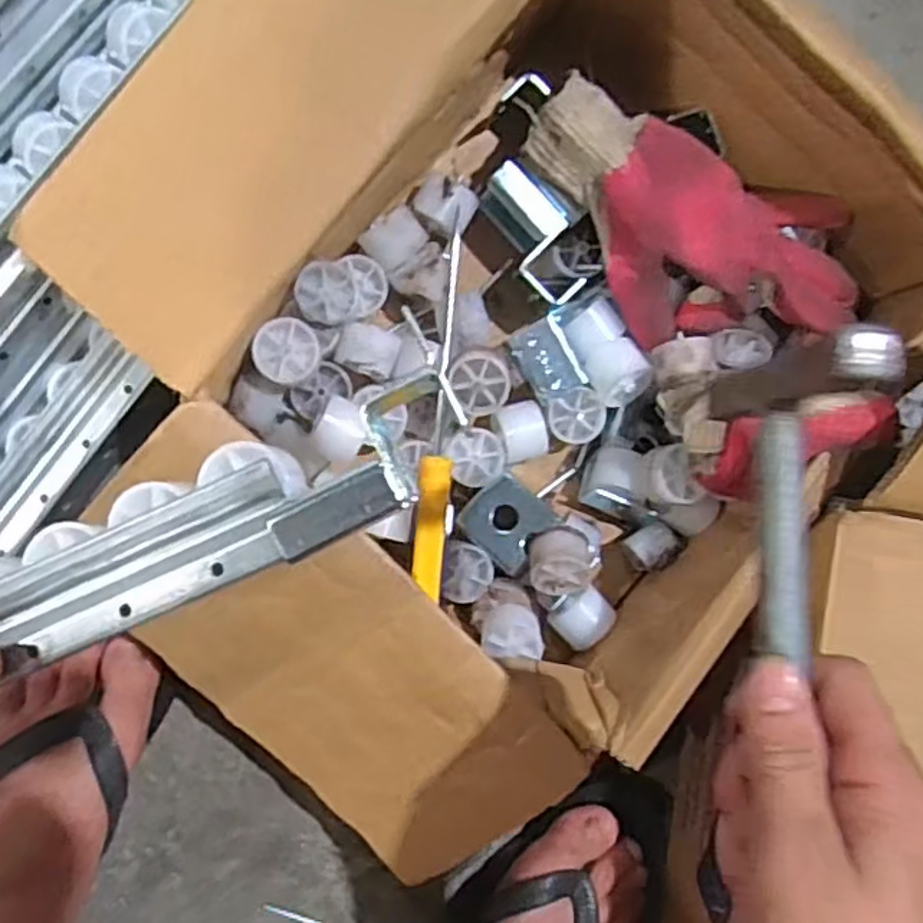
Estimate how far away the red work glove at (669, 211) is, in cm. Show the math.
Endpoints: (547, 100), (835, 330)
True size ≈ 20.8 cm
Apparent size = √((835 - 547)² + (330 - 100)²) = 369 px
Focal length ≈ 810 px
Depth = focal length × true size / apparent size = 810 × 20.8 / 369 = 45.7 cm
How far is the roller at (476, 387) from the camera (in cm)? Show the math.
Endpoints: (481, 348), (481, 417)
True size ≈ 3.9 cm
Apparent size = 417 - 348 = 69 px
Depth = focal length × true size / apparent size = 810 × 3.9 / 69 = 45.8 cm
